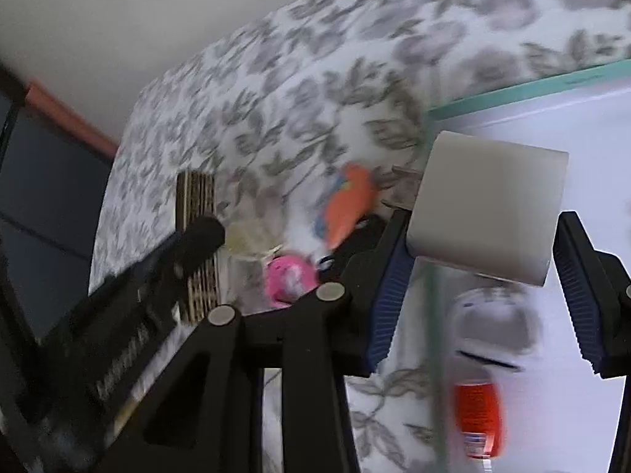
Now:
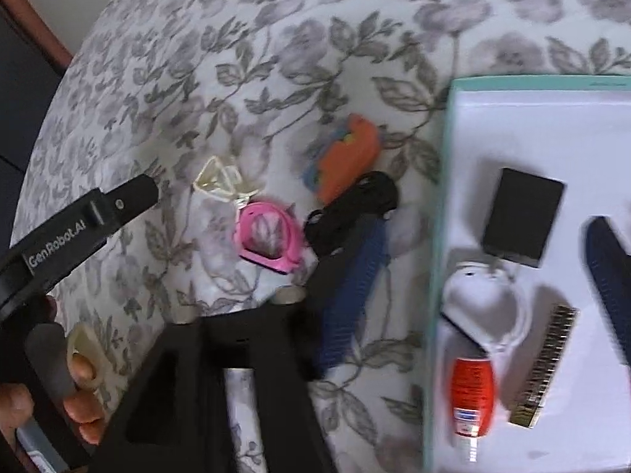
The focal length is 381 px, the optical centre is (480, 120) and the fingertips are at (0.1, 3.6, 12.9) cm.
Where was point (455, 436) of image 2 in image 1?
[467, 459]
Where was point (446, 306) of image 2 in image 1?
[450, 335]
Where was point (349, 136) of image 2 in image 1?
[346, 184]
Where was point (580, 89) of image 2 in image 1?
[559, 90]
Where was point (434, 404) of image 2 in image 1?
[446, 429]
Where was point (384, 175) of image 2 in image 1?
[377, 216]
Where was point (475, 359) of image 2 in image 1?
[476, 384]
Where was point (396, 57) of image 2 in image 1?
[384, 98]
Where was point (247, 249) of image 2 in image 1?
[278, 300]
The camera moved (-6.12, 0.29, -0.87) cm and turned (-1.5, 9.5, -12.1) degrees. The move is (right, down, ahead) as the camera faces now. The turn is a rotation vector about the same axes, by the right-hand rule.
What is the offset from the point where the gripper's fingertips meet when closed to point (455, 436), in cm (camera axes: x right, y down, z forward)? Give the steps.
Match in image 1: (467, 459)
Lens distortion: too large to triangulate
Depth ≈ 17.1 cm
Right of the camera ≈ -1.5 cm
Down from the camera ≈ 19.2 cm
From the fingertips = (right, down, depth) − fingertips = (-1.5, 19.2, 17.1) − (0.1, 3.6, 12.9) = (-1.6, 15.6, 4.2) cm
Between the fingers? no
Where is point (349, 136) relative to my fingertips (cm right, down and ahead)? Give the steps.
Match in image 1: (346, 184)
Lens distortion: small
With the camera's turn undone = (346, 184) rotated by (1.5, -9.5, 12.1) degrees = (260, 140)
Shift in x = 260 − 349 = -89 px
Pixels from centre = 260 − 480 = -220 px
Depth = (focal length × move right − pixels from centre × move ahead) ÷ shift = (381 × (-6.12) − (-220) × (-0.87)) ÷ (-89) = (-2331.72 − 191.4) ÷ (-89) = -2523.12 ÷ (-89) = 28.3 cm
Right of the camera ≈ -10.2 cm
Down from the camera ≈ 1.3 cm
From the fingertips = (right, down, depth) − fingertips = (-10.2, 1.3, 28.3) − (0.1, 3.6, 12.9) = (-10.3, -2.3, 15.4) cm
Between the fingers? no
